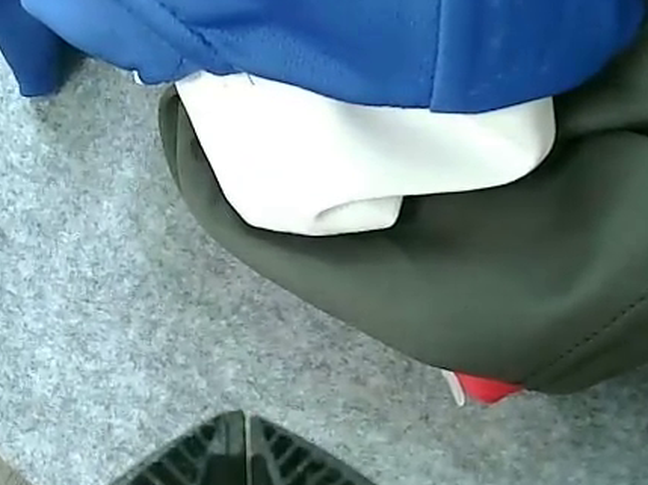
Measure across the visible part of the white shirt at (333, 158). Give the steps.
Physical size ≈ 8.4 cm
Edge pixels: (202, 149), (526, 173)
Apparent size = √((526 − 202)² + (173 − 149)²) = 325 px
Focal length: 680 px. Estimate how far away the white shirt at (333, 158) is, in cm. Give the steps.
Distance = focal length × physical size ÷ apparent size = 680 × 8.4 ÷ 325 = 17.6 cm
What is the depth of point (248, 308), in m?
0.24
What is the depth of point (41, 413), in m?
0.27
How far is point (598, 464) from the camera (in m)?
0.20
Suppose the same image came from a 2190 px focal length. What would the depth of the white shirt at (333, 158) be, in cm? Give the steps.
Distance = focal length × physical size ÷ apparent size = 2190 × 8.4 ÷ 325 = 56.6 cm
